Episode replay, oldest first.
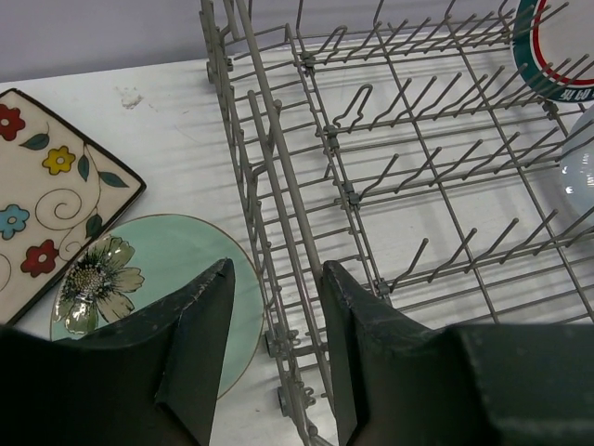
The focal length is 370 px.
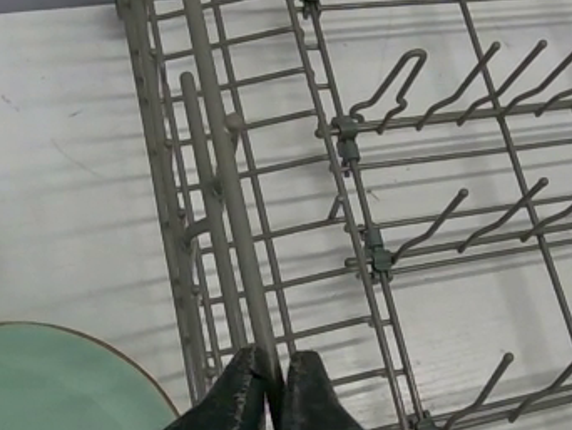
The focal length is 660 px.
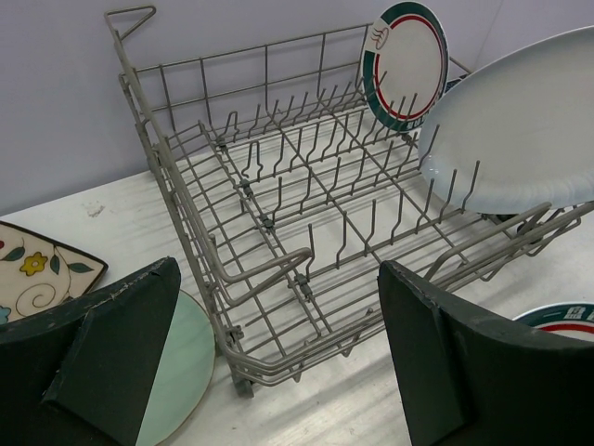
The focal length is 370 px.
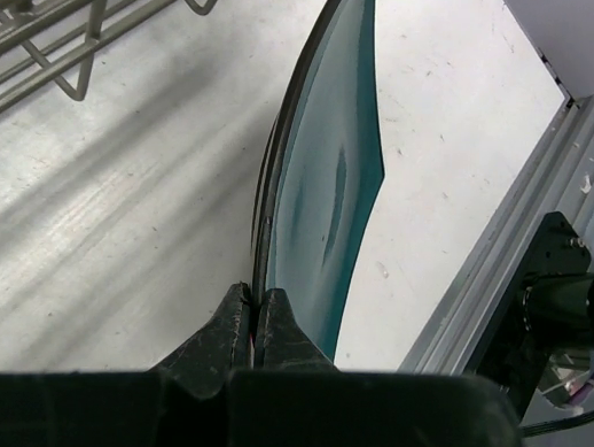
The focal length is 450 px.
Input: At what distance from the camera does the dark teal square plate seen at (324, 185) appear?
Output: 0.176 m.
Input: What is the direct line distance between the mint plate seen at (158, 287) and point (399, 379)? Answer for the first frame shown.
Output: 0.357 m.
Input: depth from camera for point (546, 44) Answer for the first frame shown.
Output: 0.461 m.
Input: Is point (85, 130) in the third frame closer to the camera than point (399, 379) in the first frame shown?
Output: Nope.
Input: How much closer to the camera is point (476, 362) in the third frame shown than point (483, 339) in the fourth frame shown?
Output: 0.300 m.
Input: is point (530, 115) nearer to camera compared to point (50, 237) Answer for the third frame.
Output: Yep.
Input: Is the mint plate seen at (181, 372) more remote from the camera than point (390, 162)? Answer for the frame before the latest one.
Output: Nope.
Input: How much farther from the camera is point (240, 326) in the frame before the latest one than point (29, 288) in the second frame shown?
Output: 0.076 m.
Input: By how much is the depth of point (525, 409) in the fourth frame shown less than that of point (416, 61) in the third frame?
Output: 0.542 m.
